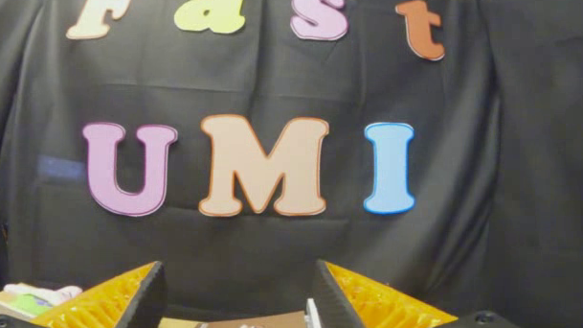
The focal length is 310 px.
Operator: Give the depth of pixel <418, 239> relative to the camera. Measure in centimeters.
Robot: Depth: 89.9 cm.
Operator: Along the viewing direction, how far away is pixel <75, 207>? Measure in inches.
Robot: It's about 31.8 in away.
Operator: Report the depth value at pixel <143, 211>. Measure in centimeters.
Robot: Somewhere near 85.8 cm.
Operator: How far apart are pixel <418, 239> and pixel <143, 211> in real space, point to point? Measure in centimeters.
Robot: Roughly 84.5 cm.
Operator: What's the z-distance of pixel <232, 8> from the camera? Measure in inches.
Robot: About 37.1 in.
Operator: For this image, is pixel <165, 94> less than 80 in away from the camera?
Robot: yep
